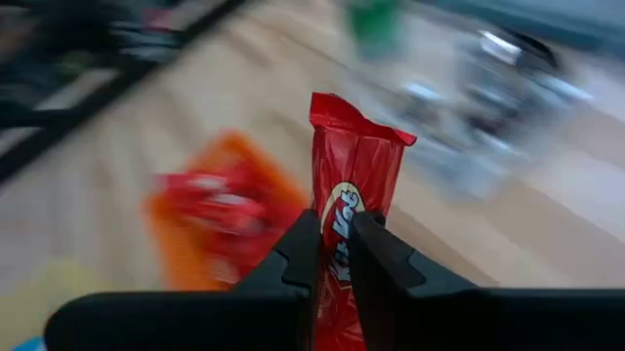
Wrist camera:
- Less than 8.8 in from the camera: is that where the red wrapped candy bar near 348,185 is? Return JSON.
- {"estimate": true}
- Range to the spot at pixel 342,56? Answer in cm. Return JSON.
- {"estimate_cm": 39.7}
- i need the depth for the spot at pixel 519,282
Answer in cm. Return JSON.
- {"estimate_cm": 20.5}
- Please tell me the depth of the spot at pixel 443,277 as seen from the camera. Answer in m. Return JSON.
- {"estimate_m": 0.063}
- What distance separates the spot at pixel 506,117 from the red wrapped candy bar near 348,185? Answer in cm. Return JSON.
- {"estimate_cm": 21.3}
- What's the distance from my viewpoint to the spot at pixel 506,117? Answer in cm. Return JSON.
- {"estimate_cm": 25.1}
